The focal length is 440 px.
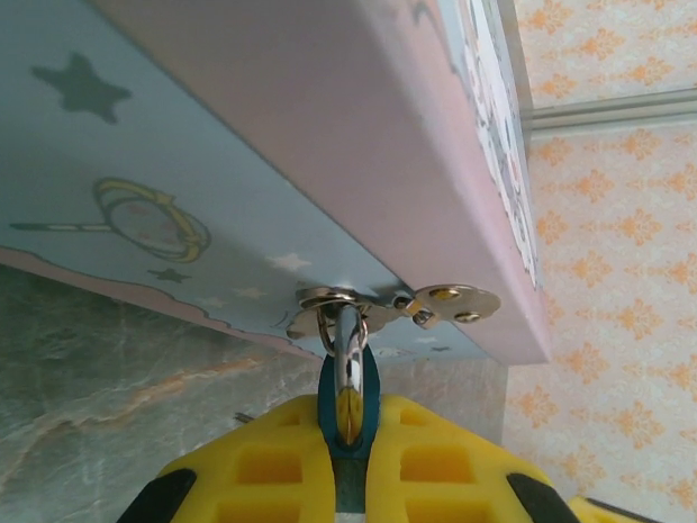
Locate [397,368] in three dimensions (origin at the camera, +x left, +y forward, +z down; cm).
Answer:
(-3.1, 27.9, 6.7)

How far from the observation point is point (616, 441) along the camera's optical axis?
58.4 centimetres

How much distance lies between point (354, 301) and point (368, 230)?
25mm

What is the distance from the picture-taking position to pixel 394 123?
39 millimetres

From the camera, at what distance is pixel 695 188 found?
647 mm

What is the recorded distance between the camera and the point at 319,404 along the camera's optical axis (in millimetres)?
79

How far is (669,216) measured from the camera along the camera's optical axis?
65.0cm

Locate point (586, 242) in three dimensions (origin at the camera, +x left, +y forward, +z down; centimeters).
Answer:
(-37.1, 69.0, -3.0)

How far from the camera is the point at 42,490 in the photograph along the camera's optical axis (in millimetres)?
102

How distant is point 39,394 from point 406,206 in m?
0.100

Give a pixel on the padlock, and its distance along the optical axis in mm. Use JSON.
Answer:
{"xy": [350, 384], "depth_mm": 75}

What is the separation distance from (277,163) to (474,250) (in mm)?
31

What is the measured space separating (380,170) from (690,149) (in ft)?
2.695

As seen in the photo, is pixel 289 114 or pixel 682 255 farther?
pixel 682 255

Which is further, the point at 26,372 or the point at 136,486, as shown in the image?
the point at 136,486

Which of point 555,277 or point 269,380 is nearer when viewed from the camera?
point 269,380

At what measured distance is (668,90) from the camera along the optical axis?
67.7 cm

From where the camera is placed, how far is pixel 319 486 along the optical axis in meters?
0.060
